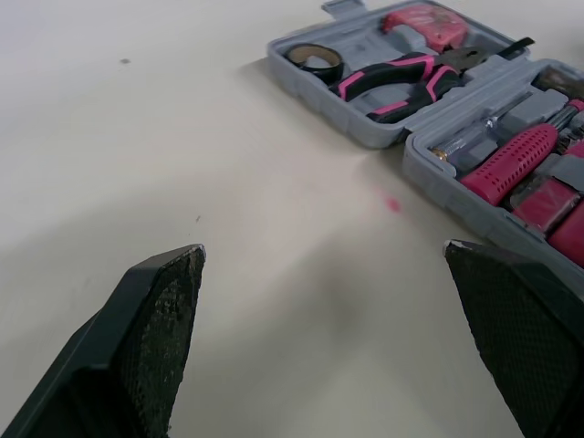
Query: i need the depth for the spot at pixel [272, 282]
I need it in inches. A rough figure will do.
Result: The camera is 6 in from the spot at pixel [272, 282].
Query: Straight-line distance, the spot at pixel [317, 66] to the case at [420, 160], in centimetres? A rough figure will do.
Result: About 11 cm, straight-line.
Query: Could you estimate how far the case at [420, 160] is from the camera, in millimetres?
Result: 190 mm.
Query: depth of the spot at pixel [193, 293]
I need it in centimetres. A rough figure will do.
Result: I'd estimate 9 cm.
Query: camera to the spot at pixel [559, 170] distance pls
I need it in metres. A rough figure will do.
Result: Its depth is about 0.20 m.
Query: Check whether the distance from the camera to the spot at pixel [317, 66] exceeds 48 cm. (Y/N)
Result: N.
